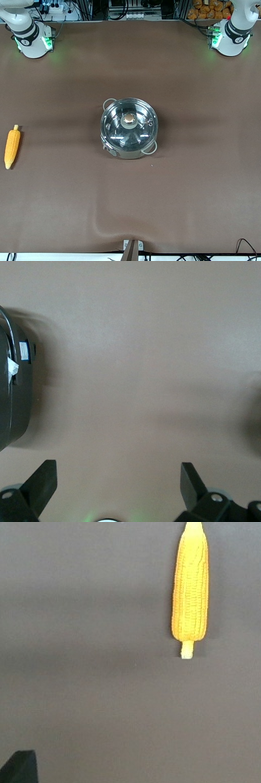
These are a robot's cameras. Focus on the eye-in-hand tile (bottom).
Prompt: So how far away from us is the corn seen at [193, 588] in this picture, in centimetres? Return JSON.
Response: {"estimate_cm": 53.4}

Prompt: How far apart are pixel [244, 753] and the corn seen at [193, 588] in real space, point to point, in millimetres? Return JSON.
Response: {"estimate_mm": 288}

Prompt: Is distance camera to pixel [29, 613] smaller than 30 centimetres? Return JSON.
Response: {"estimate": false}

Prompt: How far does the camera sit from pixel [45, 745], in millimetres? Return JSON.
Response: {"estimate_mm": 680}

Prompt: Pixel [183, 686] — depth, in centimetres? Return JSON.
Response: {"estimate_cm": 62.1}

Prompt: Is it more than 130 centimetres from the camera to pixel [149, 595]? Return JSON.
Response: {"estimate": false}

